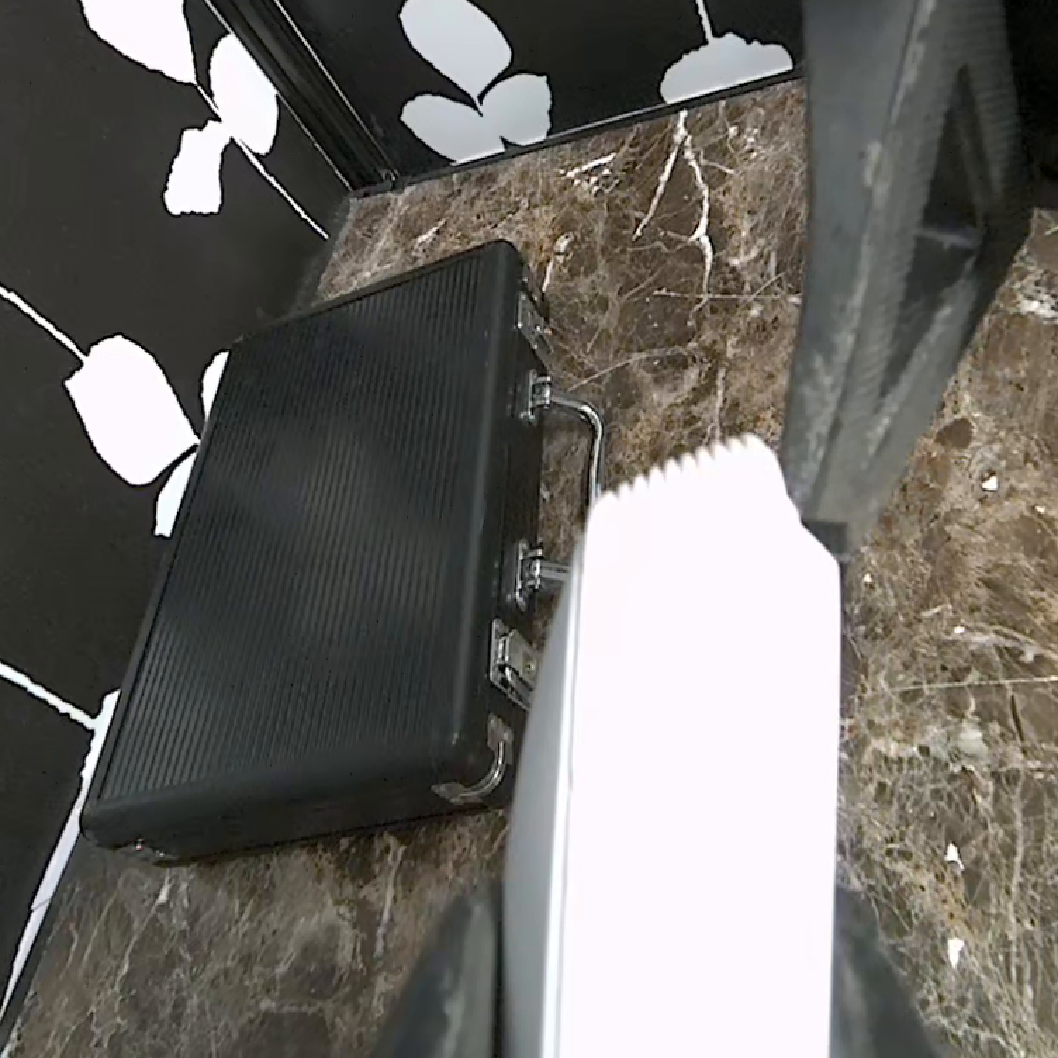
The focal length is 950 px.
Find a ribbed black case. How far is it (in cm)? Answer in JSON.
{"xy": [322, 698], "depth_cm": 42.1}
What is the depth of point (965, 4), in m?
0.110
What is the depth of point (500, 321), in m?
0.528
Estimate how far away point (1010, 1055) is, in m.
0.308
